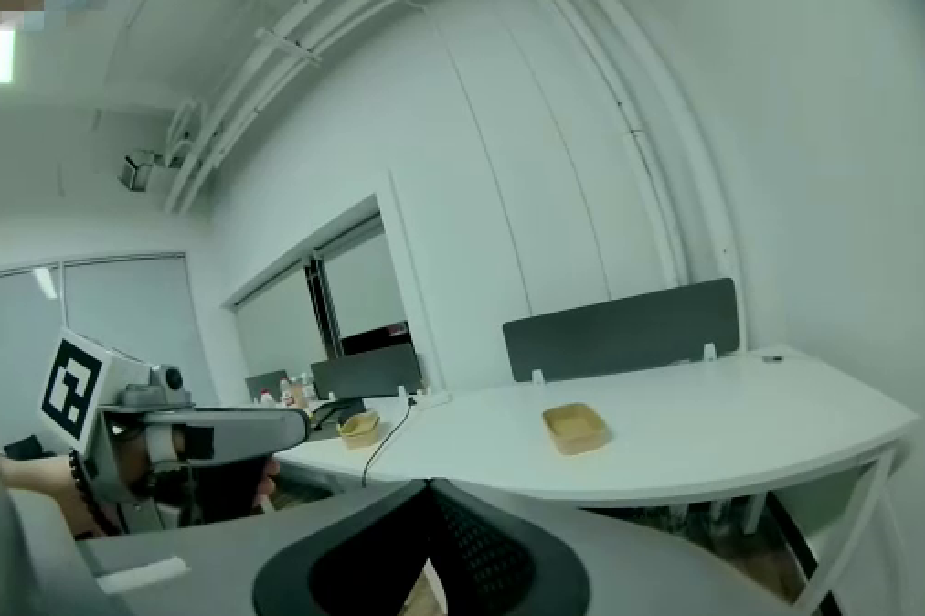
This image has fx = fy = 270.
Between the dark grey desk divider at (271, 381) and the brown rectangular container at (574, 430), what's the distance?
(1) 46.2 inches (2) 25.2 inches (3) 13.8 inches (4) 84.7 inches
4
